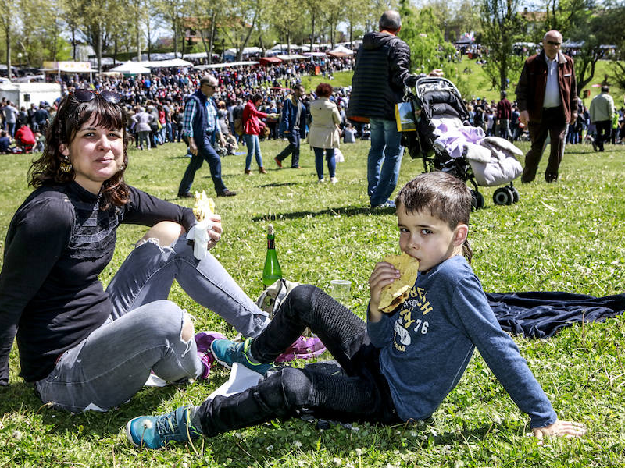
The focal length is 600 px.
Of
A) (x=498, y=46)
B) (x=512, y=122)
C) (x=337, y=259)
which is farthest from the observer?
(x=498, y=46)

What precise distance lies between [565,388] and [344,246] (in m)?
3.46

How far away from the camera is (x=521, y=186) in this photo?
10.1 m

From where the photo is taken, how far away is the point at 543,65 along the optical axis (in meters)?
9.71

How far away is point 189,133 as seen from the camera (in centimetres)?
1093

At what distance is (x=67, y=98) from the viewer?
318cm

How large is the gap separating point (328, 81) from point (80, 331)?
226ft

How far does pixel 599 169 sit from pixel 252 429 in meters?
12.3

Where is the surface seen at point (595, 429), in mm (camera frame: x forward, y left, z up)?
(2968, -1397, -965)

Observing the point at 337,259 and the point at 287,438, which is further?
the point at 337,259

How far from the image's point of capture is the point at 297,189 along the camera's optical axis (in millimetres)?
11934

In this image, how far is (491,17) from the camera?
4473cm

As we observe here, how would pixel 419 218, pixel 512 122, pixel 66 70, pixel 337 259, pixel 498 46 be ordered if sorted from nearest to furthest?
pixel 419 218 < pixel 337 259 < pixel 512 122 < pixel 498 46 < pixel 66 70

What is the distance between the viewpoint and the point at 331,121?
1259cm

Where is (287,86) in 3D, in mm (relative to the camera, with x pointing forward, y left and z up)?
(60220, 2490, 14854)

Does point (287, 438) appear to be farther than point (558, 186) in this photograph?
No

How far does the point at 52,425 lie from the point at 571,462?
2.58 metres

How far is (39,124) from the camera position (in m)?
28.4

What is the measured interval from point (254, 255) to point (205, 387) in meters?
2.90

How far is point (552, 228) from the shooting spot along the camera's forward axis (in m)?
6.85

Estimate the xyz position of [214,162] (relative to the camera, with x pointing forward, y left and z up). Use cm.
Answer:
(1114, 183, 134)

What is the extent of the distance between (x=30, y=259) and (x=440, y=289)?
1.95 m

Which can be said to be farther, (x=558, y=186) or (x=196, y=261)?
(x=558, y=186)
